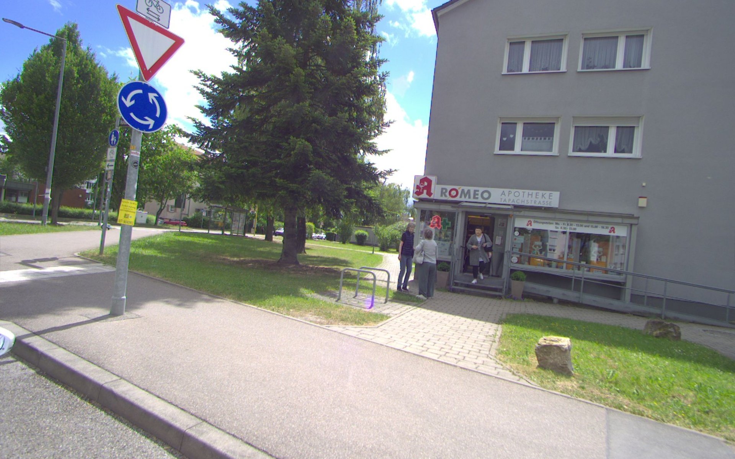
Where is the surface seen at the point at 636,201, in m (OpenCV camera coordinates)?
(8.47, -1.18, 11.96)

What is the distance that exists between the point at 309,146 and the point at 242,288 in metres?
4.14

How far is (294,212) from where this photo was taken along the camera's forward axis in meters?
13.2

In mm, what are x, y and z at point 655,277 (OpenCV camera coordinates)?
(8873, 1132, 11693)

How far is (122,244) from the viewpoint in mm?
12716

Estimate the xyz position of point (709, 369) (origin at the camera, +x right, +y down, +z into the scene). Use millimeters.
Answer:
(4892, 1795, 5422)

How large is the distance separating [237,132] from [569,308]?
11.3 m

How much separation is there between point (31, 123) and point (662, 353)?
24.9 metres

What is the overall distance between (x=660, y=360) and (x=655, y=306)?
6918 millimetres

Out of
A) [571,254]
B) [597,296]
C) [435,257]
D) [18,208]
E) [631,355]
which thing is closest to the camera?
[631,355]

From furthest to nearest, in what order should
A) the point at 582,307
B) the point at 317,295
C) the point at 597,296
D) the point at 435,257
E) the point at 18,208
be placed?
the point at 18,208
the point at 597,296
the point at 582,307
the point at 435,257
the point at 317,295

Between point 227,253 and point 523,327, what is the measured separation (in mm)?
12478

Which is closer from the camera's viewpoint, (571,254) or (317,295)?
(317,295)

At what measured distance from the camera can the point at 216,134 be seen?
39.4 feet

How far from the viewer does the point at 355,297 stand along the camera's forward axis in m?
8.35

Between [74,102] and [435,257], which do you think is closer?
[435,257]

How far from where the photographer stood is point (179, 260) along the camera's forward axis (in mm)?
10479

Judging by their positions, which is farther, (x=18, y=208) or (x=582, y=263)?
(x=18, y=208)

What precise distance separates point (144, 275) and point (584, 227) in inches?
484

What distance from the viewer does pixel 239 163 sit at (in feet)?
40.4

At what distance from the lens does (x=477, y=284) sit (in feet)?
36.9

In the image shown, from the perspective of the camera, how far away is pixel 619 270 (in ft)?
34.1

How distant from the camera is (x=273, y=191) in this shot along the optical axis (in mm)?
11343
